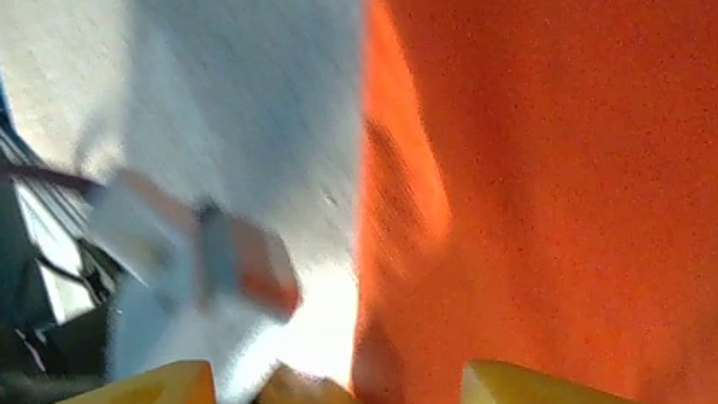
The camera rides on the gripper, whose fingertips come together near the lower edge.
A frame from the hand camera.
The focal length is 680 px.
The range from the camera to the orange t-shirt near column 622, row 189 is 14.6 cm.
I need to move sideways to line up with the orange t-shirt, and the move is 6.2 cm right.
